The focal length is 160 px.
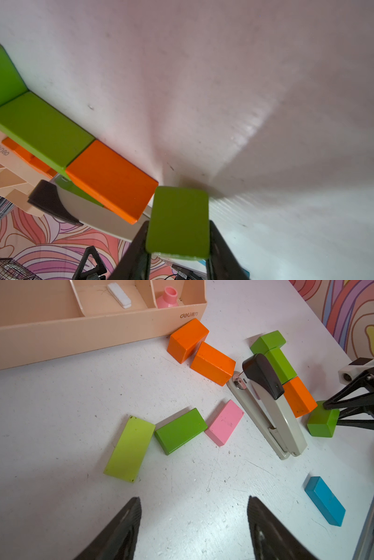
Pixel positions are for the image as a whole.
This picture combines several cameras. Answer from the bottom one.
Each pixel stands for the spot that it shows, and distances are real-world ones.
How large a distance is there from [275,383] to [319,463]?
0.17 m

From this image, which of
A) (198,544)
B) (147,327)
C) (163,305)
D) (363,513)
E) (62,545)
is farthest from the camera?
(363,513)

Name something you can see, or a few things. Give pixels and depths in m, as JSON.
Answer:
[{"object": "organiser", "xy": [89, 326], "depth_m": 0.164}]

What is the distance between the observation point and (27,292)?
0.466ft

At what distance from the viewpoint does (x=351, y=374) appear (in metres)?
0.28

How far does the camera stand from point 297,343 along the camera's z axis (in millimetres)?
358

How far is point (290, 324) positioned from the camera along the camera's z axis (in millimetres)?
377

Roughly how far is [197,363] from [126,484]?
16.9 centimetres

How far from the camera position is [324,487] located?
8.87 inches

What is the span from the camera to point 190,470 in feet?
0.62

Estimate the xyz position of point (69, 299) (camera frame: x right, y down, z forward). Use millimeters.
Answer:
(-117, -114, 160)

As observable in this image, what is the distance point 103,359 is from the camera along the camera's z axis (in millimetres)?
199

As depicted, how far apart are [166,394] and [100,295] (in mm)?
134

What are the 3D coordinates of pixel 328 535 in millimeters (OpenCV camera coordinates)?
(202, 156, 218)

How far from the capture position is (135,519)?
0.292 ft

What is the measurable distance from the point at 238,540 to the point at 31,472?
21.8 centimetres

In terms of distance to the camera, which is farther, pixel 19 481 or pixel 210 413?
pixel 210 413

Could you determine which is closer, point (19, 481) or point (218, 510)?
point (19, 481)
